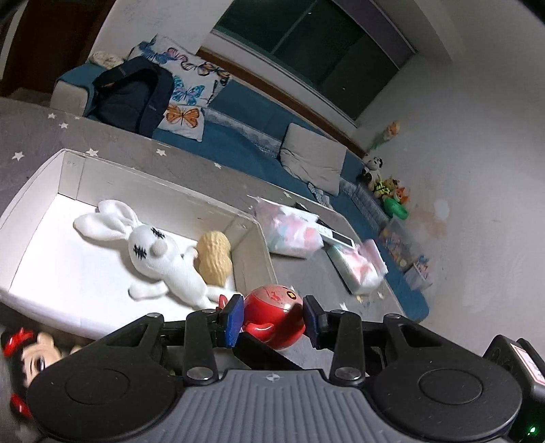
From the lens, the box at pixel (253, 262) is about 32.5 cm away.
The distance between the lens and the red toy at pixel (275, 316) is 15.1 cm.
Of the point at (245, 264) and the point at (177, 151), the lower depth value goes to the point at (245, 264).
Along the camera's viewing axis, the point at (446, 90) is 184.5 cm out.
